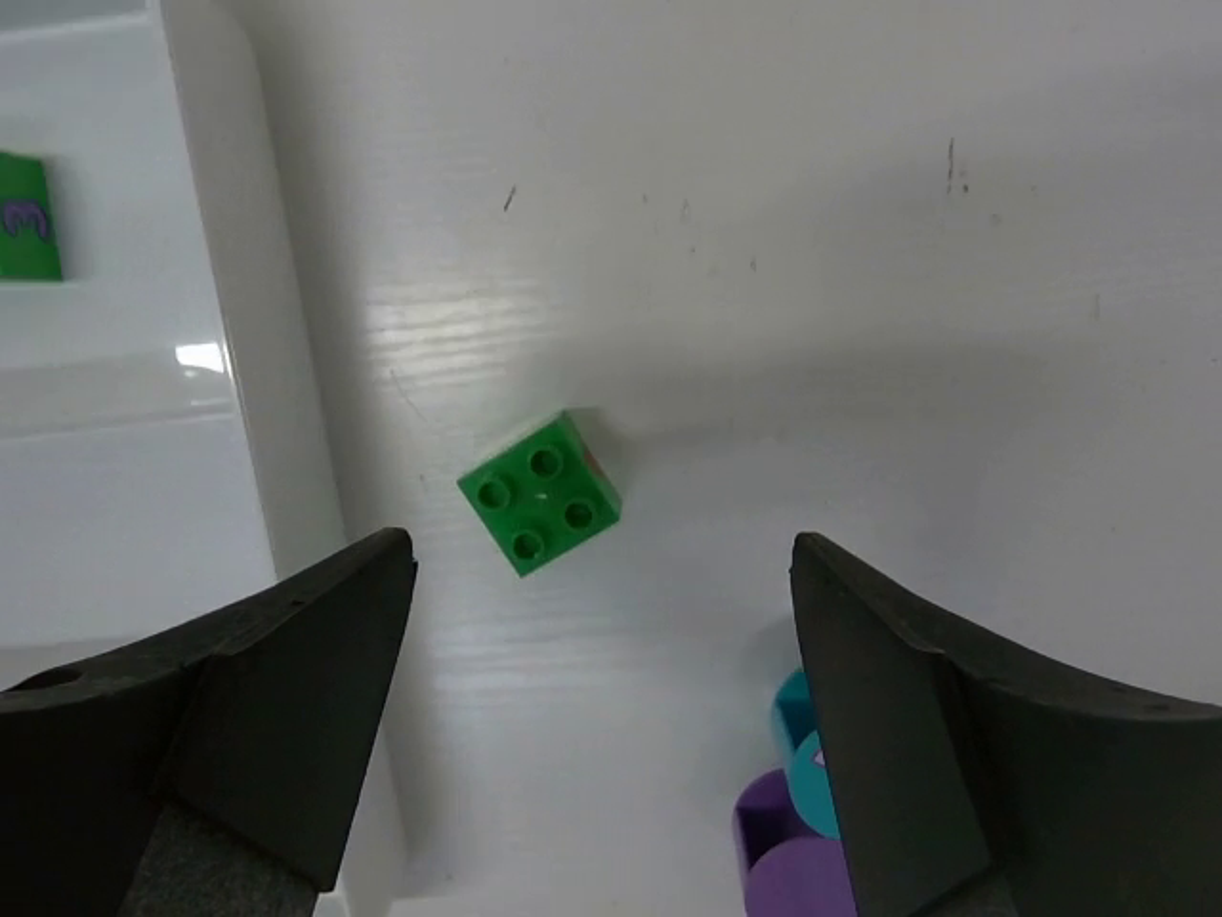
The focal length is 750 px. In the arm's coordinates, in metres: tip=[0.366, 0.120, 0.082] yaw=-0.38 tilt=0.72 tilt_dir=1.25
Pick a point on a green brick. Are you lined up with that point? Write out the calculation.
Green brick: at (541, 495)
Going straight down, the gripper lands at: (615, 500)
Offset right in the picture ≈ -0.020 m
Offset up in the picture ≈ 0.001 m
Picture right, in the arm's axes = (cos(yaw), sin(yaw)) = (cos(-0.38), sin(-0.38)) = (0.929, -0.371)
Picture up, in the arm's axes = (-sin(yaw), cos(yaw)) = (0.371, 0.929)
Move = offset right × picture right + offset up × picture up = -0.020 × (0.929, -0.371) + 0.001 × (0.371, 0.929) = (-0.018, 0.008) m
Target = tip + move = (0.366, 0.120) + (-0.018, 0.008) = (0.348, 0.128) m
Length of the move = √((-0.018)² + 0.008²) = 0.01970 m
Lined up (within 0.02 m)? 0.01970 < 0.02, so yes
